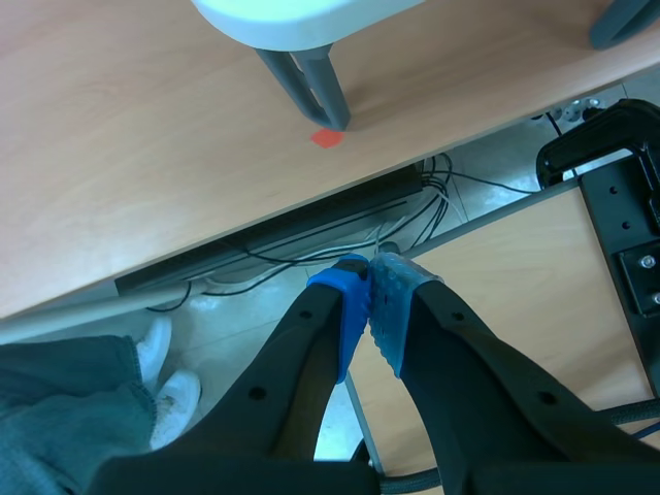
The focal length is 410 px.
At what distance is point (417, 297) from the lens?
10.2cm

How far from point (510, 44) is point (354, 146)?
162 millimetres

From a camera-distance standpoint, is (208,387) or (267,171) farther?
(208,387)

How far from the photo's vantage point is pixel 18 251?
433mm

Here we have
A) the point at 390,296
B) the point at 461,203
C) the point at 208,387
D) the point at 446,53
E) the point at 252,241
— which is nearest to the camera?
the point at 390,296

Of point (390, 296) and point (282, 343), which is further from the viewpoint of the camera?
point (390, 296)

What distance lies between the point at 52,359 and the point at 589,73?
1.114 m

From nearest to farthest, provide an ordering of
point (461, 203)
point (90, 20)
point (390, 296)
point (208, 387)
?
point (390, 296)
point (90, 20)
point (461, 203)
point (208, 387)

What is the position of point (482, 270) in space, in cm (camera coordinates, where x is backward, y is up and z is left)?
(-35.0, -1.3, -12.9)

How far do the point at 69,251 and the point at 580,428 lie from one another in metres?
0.489

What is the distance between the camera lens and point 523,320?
13.66 inches

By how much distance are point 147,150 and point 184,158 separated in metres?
0.041

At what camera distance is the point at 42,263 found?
1.421ft

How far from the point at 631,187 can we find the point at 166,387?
1.143 meters

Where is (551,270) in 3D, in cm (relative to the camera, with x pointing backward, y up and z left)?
(-34.2, -1.3, -18.5)

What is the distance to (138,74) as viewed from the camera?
41.2 cm

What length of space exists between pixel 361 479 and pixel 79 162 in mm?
481

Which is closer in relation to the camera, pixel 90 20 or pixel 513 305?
pixel 513 305

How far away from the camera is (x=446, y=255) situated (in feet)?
1.165

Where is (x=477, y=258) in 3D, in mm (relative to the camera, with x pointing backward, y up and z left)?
(-351, -2, -126)

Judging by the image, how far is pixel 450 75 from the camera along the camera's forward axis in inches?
14.23

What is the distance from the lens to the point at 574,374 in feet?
1.130

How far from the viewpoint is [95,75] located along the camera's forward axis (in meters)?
0.419
